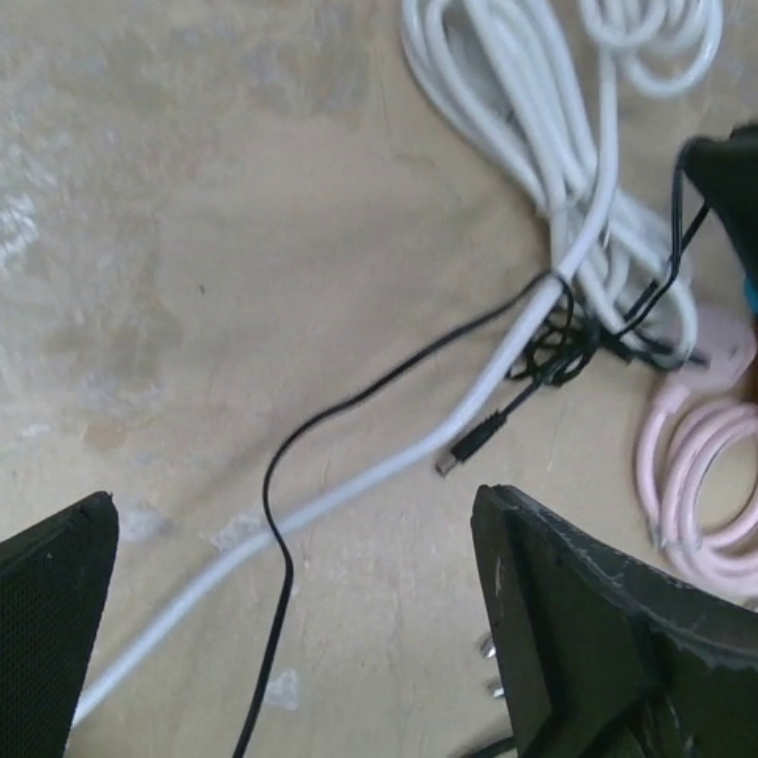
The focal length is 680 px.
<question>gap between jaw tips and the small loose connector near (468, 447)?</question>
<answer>Around 149 mm.</answer>
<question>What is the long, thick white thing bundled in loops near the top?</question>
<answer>A white cable.</answer>
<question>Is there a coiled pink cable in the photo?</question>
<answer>Yes, a coiled pink cable is at the right side.</answer>
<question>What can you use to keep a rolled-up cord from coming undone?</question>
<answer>A twist tie or Velcro strap.</answer>
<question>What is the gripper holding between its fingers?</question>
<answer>Nothing; it looks empty.</answer>
